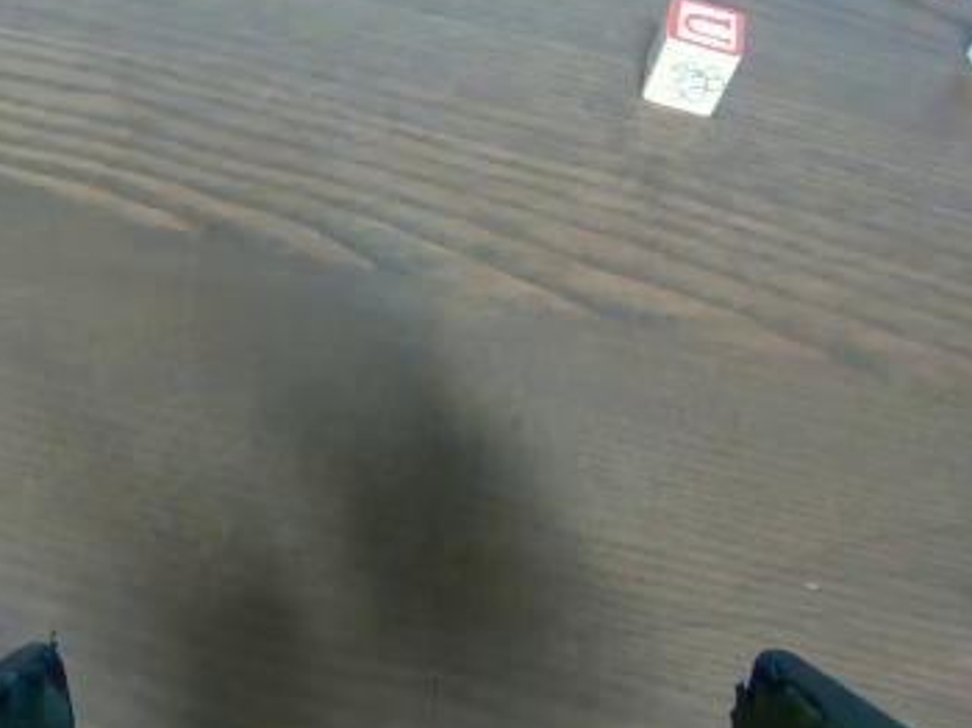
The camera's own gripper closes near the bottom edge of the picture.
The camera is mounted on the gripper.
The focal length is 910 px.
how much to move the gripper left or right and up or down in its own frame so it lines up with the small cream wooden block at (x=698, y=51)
Right: 11.2 centimeters, up: 3.2 centimeters.
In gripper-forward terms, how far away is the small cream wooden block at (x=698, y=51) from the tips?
29.5 centimeters.
